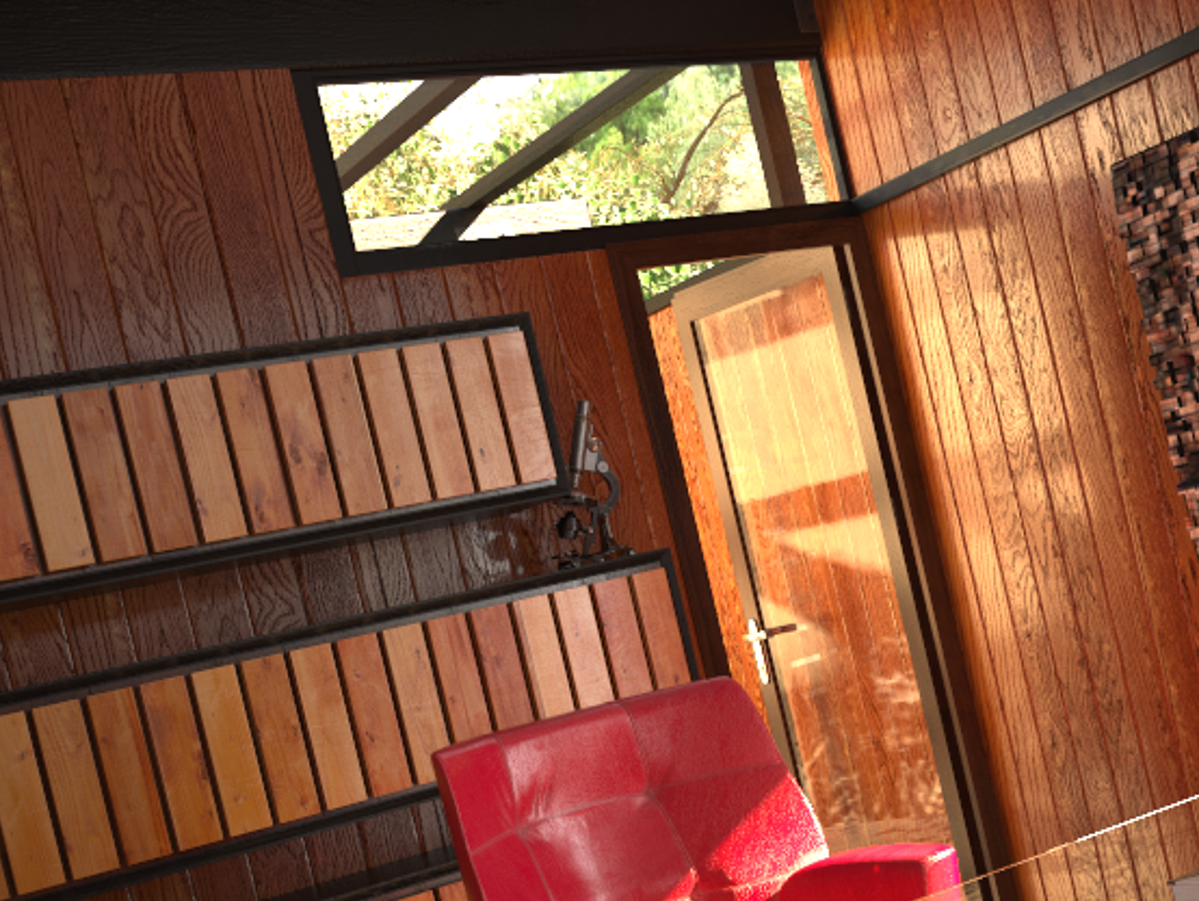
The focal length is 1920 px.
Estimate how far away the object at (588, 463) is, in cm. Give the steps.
Endpoints: (577, 401), (599, 560)
True size ≈ 34.7 cm
Size in pixels = √((599 − 577)² + (560 − 401)²) = 161 px
Depth = focal length × true size ÷ size in pixels = 1920 × 34.7 ÷ 161 = 413.8 cm
